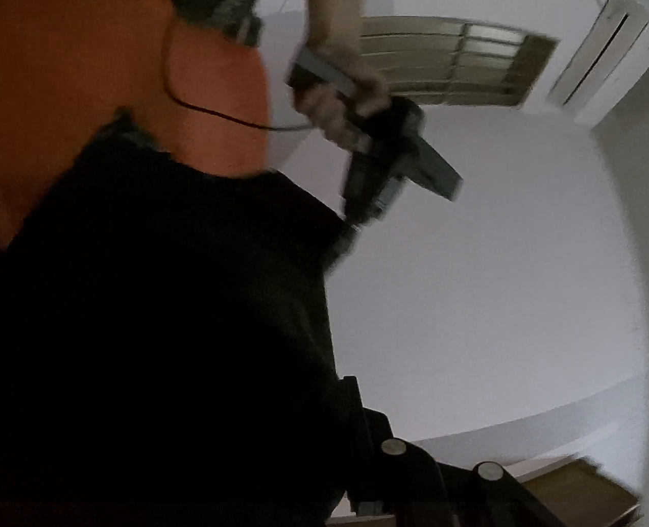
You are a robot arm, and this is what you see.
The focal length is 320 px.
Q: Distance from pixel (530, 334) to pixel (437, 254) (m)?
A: 0.59 m
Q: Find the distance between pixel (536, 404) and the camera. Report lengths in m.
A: 1.15 m
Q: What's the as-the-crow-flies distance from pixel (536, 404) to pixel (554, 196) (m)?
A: 1.02 m
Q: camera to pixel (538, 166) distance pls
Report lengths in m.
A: 1.26 m
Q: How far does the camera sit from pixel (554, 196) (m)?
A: 1.24 m
